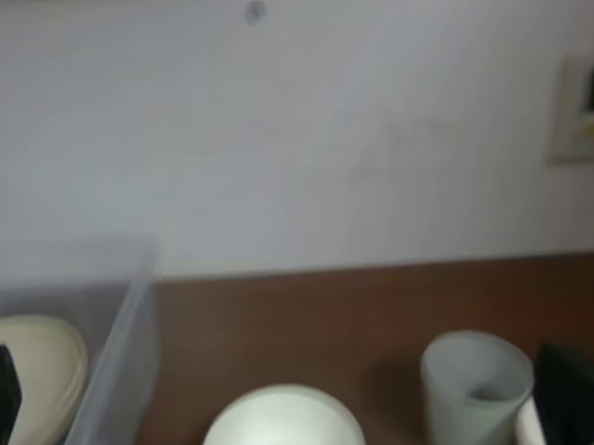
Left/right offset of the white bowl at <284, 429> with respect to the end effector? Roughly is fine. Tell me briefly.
Should be 16 millimeters to the right.
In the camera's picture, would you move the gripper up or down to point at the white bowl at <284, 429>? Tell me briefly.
It's down.
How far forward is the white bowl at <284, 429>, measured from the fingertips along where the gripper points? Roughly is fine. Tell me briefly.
Close to 232 millimeters.
